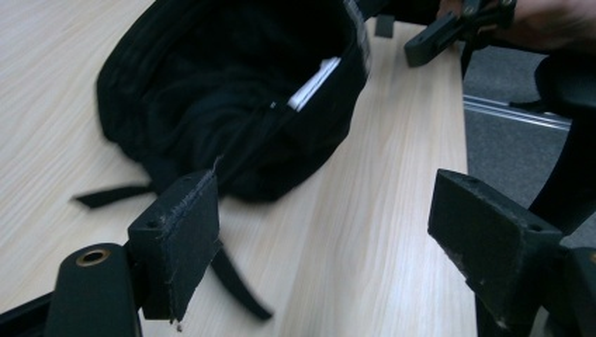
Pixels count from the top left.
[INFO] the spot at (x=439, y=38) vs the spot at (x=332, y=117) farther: The spot at (x=439, y=38)
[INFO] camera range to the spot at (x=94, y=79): 28.9 centimetres
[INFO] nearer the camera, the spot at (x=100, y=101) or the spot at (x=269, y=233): The spot at (x=269, y=233)
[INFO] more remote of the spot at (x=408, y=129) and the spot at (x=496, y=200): The spot at (x=408, y=129)
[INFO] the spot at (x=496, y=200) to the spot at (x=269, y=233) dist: 14.9 centimetres
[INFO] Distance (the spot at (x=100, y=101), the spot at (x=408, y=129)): 26.1 centimetres
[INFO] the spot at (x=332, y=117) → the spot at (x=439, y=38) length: 11.4 centimetres
